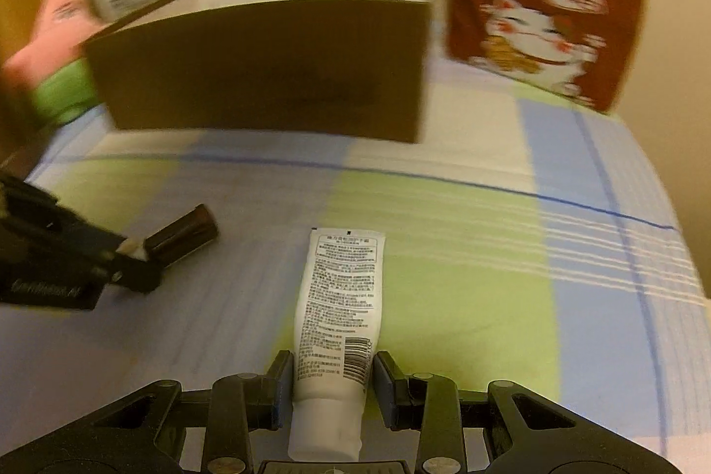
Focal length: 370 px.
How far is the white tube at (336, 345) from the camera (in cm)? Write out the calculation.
Real size ≈ 3.2 cm
Endpoints: (294, 343), (374, 348)
Apparent size = √((374 − 294)² + (348 − 343)²) = 80 px
Depth = focal length × real size ÷ apparent size = 370 × 3.2 ÷ 80 = 14.8 cm
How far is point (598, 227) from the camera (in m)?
0.217
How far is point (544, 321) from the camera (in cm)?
17.8
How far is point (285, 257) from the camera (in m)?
0.219
